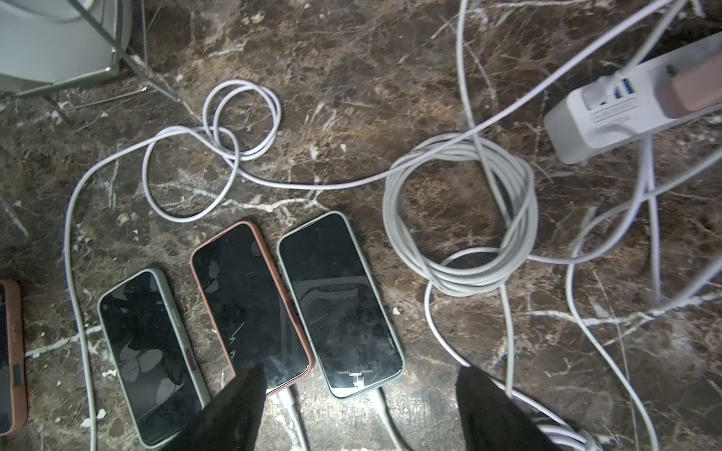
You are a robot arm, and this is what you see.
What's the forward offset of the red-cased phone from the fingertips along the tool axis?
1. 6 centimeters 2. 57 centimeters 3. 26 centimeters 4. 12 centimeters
4
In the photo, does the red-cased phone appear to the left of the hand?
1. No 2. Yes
2
